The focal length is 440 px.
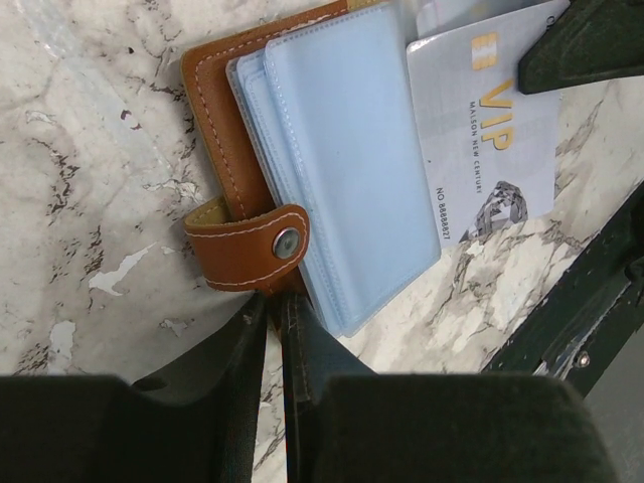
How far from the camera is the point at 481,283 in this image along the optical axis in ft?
0.742

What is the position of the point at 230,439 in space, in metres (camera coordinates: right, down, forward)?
(-0.015, 0.032, 0.070)

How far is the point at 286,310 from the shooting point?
5.05 inches

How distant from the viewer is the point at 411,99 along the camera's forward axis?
0.153 metres

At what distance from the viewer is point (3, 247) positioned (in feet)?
0.339

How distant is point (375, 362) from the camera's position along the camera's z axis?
19.5 centimetres

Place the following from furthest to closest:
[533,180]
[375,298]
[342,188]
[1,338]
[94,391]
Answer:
1. [533,180]
2. [375,298]
3. [342,188]
4. [1,338]
5. [94,391]

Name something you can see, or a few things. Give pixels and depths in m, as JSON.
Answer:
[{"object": "white VIP credit card", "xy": [483, 132], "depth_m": 0.171}]

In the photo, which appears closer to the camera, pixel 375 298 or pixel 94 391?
pixel 94 391

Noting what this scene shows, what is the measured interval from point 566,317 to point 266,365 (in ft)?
0.726

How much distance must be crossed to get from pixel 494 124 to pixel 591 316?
20.7 cm

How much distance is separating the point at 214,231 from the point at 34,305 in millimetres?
51

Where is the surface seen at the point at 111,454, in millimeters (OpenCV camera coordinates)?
(-17, 17, 33)

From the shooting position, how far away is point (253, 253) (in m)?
0.122

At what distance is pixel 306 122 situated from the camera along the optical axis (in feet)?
0.415

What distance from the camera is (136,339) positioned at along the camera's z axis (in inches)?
5.06

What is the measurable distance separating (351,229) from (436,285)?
77 millimetres

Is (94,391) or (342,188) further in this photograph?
(342,188)
